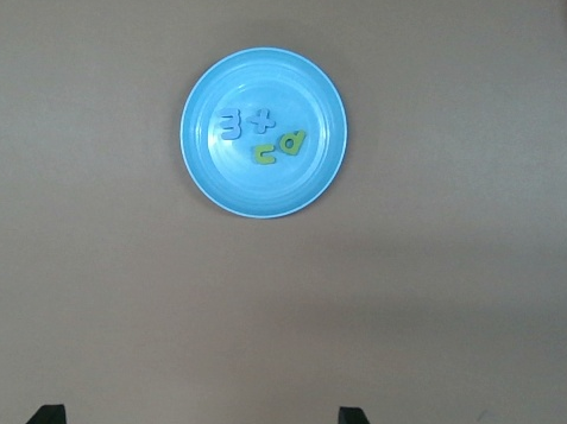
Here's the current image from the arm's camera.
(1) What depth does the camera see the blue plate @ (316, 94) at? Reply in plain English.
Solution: The camera is separated from the blue plate @ (316, 94) by 0.553 meters.
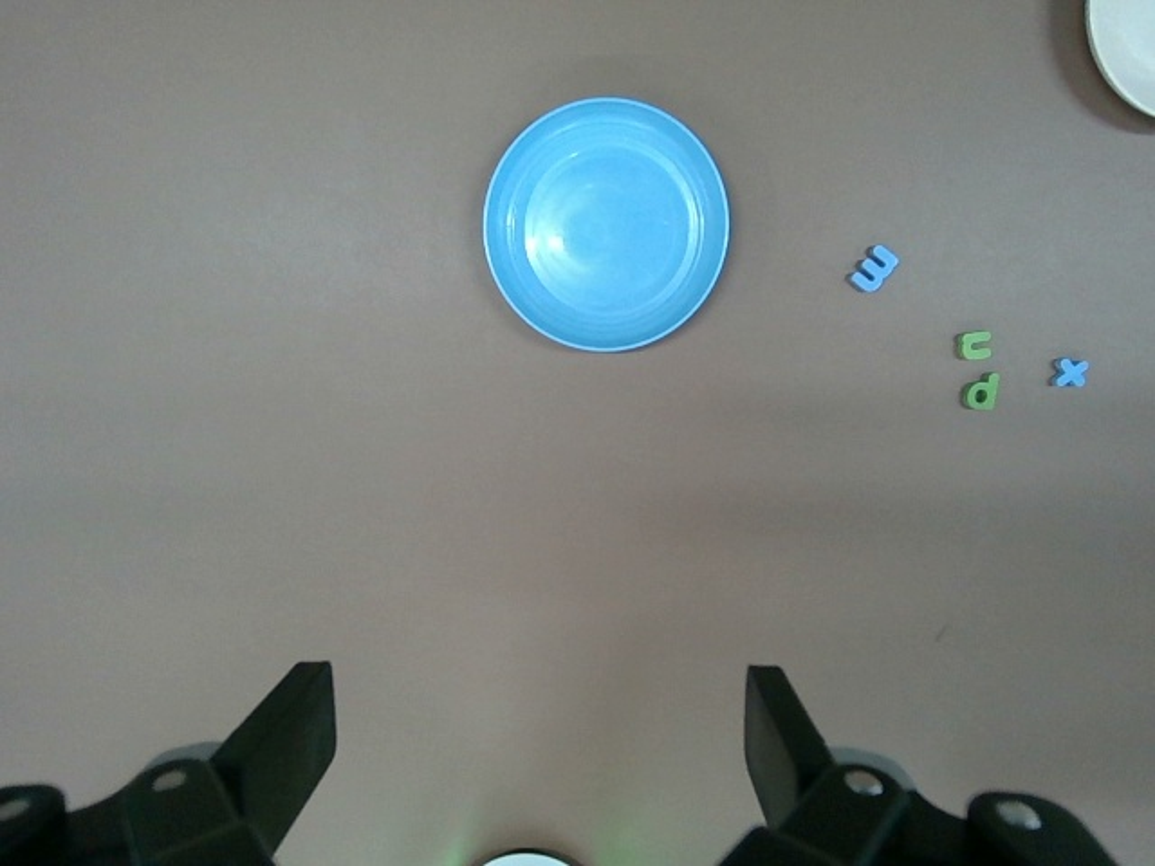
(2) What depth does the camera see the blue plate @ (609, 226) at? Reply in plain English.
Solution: The camera is separated from the blue plate @ (609, 226) by 0.585 meters.
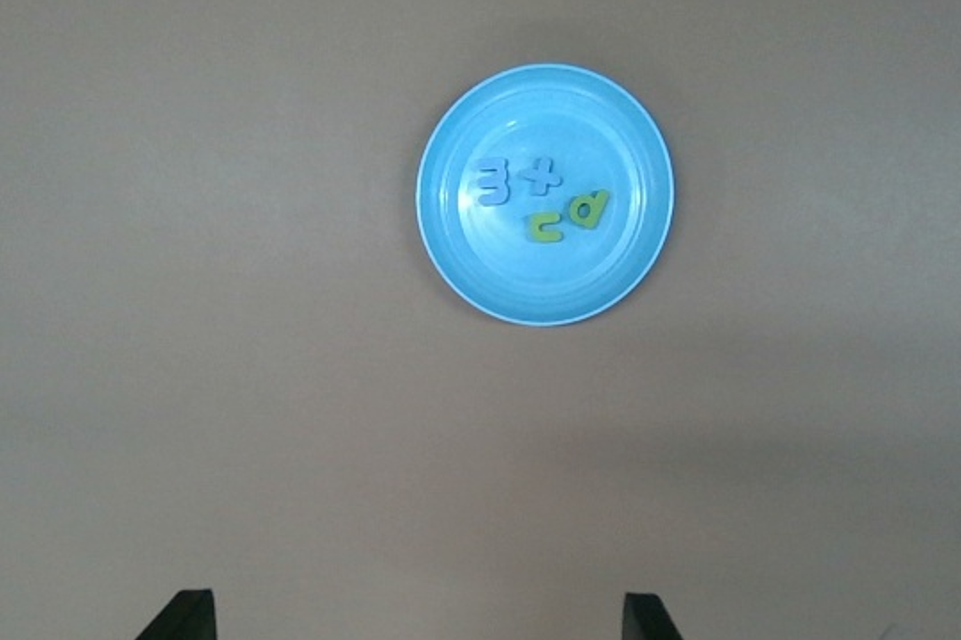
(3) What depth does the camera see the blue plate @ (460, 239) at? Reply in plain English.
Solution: The camera is separated from the blue plate @ (460, 239) by 0.563 meters.
